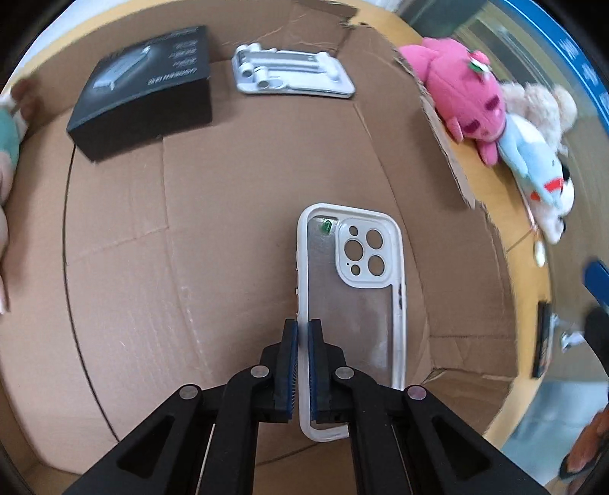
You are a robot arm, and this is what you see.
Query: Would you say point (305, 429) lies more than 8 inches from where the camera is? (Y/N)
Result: N
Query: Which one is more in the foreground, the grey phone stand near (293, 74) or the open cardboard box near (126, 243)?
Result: open cardboard box
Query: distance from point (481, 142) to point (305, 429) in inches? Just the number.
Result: 17
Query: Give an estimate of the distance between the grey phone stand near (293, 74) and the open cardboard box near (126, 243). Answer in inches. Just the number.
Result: 7
